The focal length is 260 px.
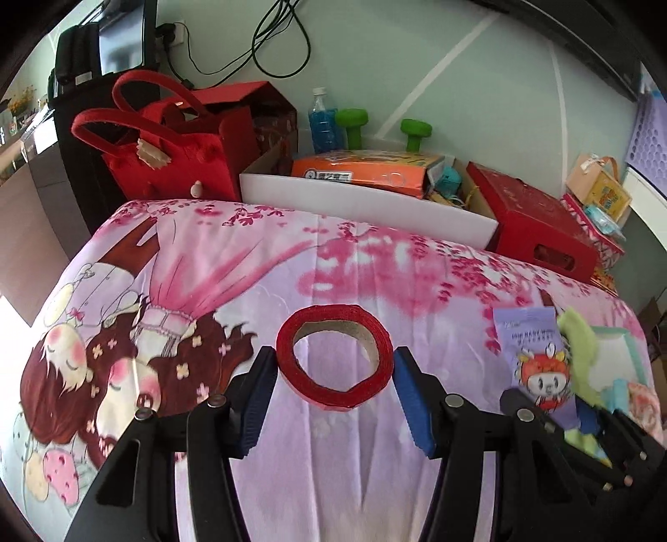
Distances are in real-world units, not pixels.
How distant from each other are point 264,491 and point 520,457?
15.9 centimetres

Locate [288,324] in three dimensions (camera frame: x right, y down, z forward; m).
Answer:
(-0.021, 0.018, 0.121)

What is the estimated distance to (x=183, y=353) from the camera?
0.192 metres

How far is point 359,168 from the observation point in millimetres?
359

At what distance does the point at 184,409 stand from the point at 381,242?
0.281m

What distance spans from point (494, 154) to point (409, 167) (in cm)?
39.7

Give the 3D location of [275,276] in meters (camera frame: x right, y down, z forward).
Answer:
(-0.059, -0.011, 0.263)

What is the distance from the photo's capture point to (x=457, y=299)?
263mm

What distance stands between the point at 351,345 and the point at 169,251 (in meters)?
0.244

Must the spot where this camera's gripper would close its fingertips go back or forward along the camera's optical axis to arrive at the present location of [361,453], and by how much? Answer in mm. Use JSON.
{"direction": "forward", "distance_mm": 26}

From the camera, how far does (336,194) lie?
349mm

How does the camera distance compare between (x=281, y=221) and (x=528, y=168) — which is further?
(x=528, y=168)

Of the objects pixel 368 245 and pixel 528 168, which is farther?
pixel 528 168

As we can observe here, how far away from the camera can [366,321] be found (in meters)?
0.128

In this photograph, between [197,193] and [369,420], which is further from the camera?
[197,193]

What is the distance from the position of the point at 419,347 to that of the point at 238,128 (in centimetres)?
37.7

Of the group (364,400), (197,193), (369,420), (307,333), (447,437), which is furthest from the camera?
(197,193)

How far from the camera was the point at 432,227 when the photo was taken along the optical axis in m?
0.351

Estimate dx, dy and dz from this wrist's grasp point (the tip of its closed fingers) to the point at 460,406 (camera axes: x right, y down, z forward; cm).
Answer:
(4.2, 0.4, -6.1)

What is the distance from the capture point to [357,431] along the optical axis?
0.168m

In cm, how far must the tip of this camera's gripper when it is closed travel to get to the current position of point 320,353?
8.2

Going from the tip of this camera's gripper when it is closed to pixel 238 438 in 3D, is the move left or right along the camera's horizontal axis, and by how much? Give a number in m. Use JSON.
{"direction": "left", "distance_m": 0.028}

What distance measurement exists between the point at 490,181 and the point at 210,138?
0.524 metres

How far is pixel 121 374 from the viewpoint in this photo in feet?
0.540

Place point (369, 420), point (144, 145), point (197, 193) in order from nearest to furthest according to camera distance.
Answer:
point (369, 420) → point (144, 145) → point (197, 193)

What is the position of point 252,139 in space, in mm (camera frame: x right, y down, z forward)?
(-134, -246, 363)

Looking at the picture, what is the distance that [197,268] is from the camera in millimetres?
261
